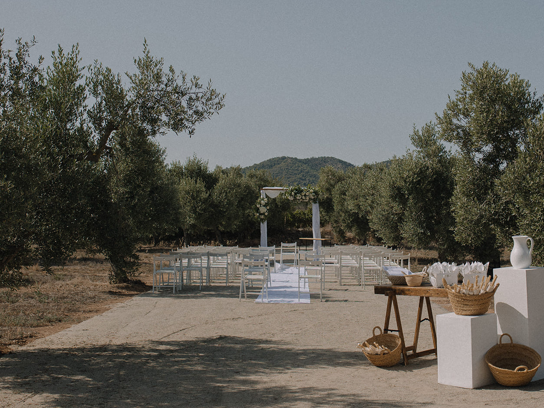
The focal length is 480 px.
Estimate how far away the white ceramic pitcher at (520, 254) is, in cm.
507.0
